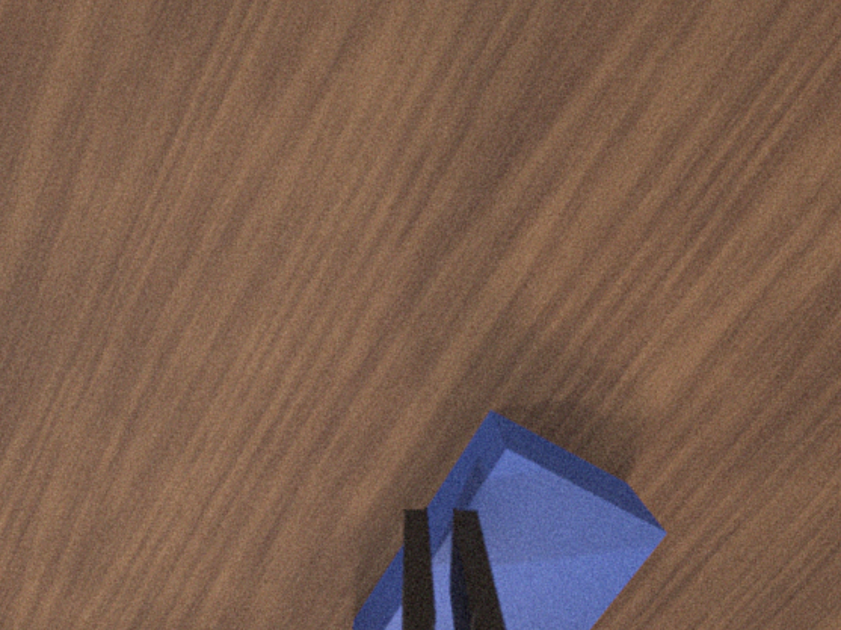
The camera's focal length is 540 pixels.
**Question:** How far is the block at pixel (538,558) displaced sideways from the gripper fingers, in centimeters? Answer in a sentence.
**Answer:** The left-right offset of the block at pixel (538,558) with respect to the end effector is 2.5 cm to the right.

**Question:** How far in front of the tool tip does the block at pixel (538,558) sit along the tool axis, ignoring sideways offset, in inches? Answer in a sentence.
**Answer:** Along the tool axis, the block at pixel (538,558) sits beyond the tool tip by 0.3 in.

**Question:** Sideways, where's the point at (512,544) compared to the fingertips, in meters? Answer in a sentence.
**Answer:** The sideways correction needed to align the end effector with the point at (512,544) is 0.019 m to the right.

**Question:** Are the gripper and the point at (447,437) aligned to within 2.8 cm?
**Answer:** yep

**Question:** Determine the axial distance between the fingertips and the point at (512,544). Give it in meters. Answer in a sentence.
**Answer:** The remaining forward travel before the fingers are even with the point at (512,544) is 0.007 m.

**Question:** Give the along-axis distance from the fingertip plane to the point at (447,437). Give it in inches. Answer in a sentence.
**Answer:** Moving straight along its axis, the tool tip reaches the level of the point at (447,437) after 1.2 in.

